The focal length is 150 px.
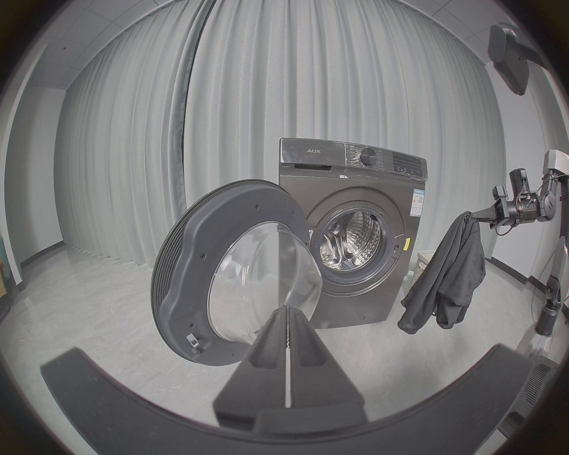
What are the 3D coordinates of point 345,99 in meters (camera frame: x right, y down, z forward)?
(0.401, -0.825, 0.776)

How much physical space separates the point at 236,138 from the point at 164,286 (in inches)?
36.84

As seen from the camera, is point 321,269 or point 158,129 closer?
point 321,269

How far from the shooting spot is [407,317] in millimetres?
324

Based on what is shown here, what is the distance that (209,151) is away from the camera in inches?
33.45

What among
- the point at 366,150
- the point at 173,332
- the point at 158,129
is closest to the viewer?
the point at 173,332

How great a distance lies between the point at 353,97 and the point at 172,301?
1263mm

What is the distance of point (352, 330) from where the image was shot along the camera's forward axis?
26.40 inches

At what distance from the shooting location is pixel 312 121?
833mm

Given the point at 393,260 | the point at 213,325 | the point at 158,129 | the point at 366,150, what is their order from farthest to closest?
the point at 158,129, the point at 393,260, the point at 366,150, the point at 213,325

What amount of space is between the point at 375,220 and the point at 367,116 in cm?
76.7

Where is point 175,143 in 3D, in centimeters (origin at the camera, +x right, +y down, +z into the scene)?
(-71.6, -55.1, 80.9)

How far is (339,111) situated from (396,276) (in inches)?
40.52

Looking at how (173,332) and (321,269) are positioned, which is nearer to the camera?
(173,332)

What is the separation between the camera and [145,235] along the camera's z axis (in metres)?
1.003

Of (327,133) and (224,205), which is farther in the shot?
(327,133)

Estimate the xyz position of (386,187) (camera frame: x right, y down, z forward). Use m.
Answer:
(0.370, -0.144, 0.487)

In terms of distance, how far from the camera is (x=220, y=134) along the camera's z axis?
81.3cm

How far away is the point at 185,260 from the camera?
7.57 inches

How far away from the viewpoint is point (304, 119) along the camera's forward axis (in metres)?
0.849

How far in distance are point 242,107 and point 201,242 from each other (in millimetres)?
939

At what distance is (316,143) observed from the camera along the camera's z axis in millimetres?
460

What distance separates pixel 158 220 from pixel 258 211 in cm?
113.3
